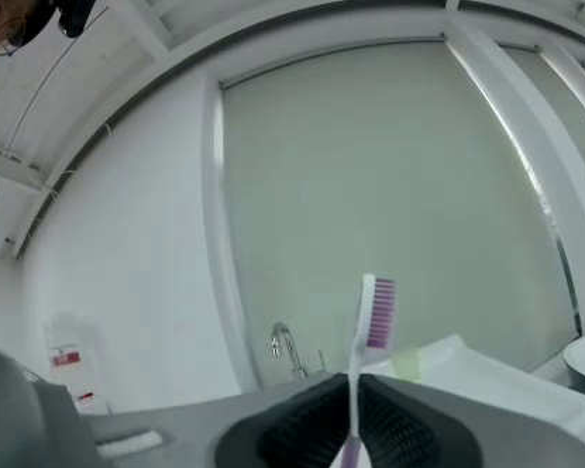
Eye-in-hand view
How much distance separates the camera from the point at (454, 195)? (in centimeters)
72.7 centimeters
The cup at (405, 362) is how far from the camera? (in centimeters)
46.3 centimeters
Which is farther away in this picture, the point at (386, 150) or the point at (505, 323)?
the point at (386, 150)
